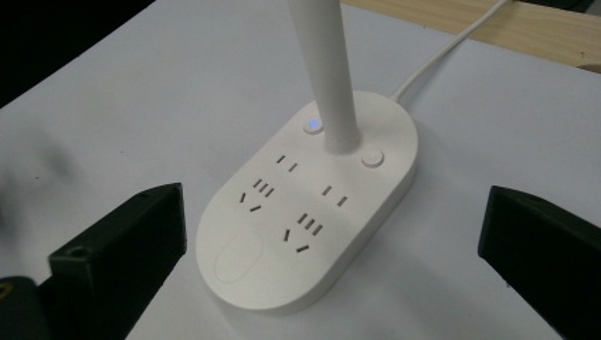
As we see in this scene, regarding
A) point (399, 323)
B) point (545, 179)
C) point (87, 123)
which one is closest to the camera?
point (399, 323)

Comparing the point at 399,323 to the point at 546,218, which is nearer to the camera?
the point at 546,218

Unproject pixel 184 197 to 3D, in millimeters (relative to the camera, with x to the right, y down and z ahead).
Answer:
(-99, 24, 265)

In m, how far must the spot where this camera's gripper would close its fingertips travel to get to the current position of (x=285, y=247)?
0.086

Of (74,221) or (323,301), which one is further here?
(74,221)

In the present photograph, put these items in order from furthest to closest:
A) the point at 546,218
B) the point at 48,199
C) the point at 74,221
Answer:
1. the point at 48,199
2. the point at 74,221
3. the point at 546,218

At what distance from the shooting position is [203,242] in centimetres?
20.2

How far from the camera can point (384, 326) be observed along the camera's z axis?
0.584ft

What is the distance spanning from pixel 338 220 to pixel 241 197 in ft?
0.229

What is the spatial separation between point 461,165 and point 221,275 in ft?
0.584

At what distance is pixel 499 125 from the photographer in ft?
0.740

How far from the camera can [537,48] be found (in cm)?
27.8

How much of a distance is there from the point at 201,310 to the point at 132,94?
0.280 metres

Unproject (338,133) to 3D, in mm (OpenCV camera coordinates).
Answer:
(24, -23, 194)

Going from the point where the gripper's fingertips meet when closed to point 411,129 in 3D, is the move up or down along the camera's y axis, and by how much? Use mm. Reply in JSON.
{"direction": "up", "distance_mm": 34}

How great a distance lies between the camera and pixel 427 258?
0.191 metres

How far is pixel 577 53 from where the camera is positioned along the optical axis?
0.266 meters

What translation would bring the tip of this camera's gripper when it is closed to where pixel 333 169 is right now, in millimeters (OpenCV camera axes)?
(14, -7, 94)

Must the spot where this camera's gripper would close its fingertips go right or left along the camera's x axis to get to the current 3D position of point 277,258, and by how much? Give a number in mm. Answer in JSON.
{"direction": "left", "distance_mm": 23}

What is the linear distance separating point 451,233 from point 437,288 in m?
0.036

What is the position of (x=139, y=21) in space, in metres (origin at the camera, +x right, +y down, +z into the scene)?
(-0.243, -0.225, 0.464)

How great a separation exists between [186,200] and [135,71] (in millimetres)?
230

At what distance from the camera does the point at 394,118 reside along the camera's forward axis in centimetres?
21.7

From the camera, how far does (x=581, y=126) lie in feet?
0.687

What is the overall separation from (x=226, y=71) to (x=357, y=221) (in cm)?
24.2

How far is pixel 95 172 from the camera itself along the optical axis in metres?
0.313

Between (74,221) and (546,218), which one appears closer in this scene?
(546,218)
